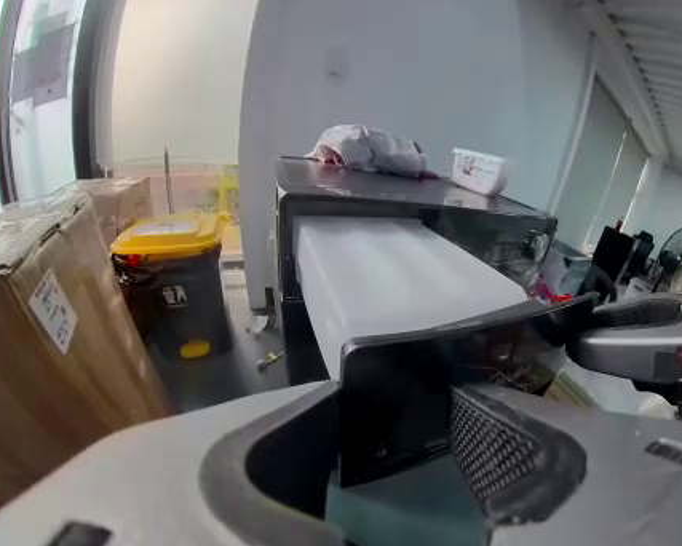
Q: What is the depth value of point (379, 205)?
[A] 27.2 cm
[B] 9.3 cm
[C] 19.0 cm
[D] 13.3 cm
A: [A]
Q: What is the depth value of point (443, 71)?
[A] 128.9 cm
[B] 91.1 cm
A: [B]
Q: What is the depth value of point (315, 114)?
[A] 191.9 cm
[B] 93.4 cm
A: [B]
Q: What is the depth value of point (202, 104)?
[A] 101.4 cm
[B] 29.7 cm
[C] 54.9 cm
A: [A]
Q: What is the depth value of point (526, 206)?
[A] 92.9 cm
[B] 46.7 cm
A: [B]
Q: What is the depth value of point (564, 85)?
[A] 196.4 cm
[B] 101.3 cm
A: [B]
